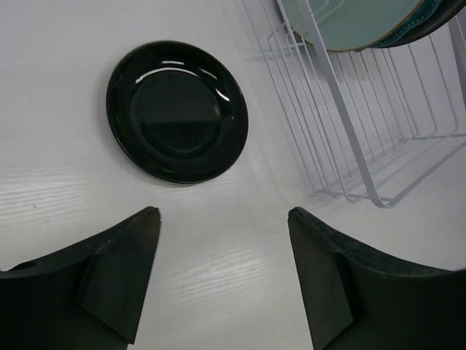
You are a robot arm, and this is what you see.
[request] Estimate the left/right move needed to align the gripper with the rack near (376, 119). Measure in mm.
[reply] right 243 mm
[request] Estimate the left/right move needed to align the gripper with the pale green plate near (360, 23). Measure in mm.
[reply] right 151 mm
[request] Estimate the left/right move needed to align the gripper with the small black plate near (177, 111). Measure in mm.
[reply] left 54 mm
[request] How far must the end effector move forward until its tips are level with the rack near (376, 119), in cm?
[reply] 29.3 cm
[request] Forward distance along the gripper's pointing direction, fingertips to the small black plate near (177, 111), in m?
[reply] 0.163 m
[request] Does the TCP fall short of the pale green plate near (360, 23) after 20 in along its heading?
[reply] nope
